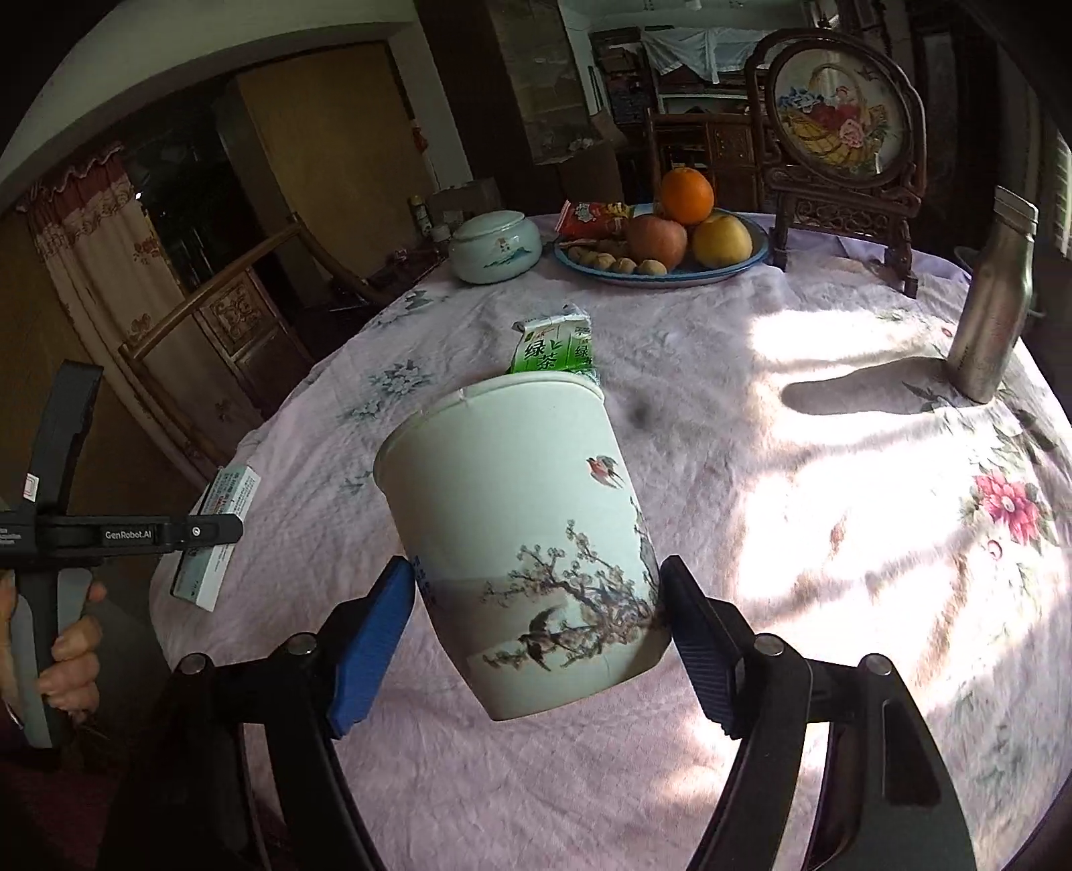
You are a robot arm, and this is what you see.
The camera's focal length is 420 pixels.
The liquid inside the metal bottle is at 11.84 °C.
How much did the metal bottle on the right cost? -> Can't tell from the photo.
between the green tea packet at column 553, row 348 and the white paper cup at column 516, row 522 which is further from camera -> green tea packet
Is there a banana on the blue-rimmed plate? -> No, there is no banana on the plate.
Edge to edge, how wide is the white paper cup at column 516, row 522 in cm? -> 6.3
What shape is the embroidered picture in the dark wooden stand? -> The embroidered picture is round.
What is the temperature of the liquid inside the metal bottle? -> The liquid inside the metal bottle is at 11.84 °C.
